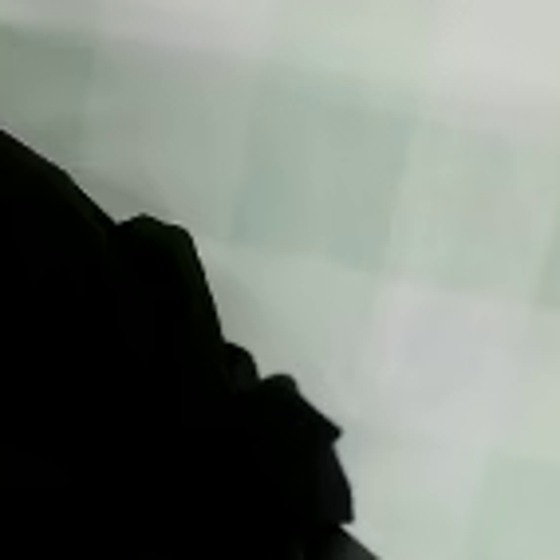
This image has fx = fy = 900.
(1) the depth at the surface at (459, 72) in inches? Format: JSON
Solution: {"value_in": 8.8}
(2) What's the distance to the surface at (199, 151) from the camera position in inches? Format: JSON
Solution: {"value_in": 8.9}
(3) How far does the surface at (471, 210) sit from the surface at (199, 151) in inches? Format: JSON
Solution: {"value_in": 2.7}
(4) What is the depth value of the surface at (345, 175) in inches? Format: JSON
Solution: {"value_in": 9.0}
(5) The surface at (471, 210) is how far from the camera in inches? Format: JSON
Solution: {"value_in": 9.1}
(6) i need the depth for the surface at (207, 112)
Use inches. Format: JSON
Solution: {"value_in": 8.9}
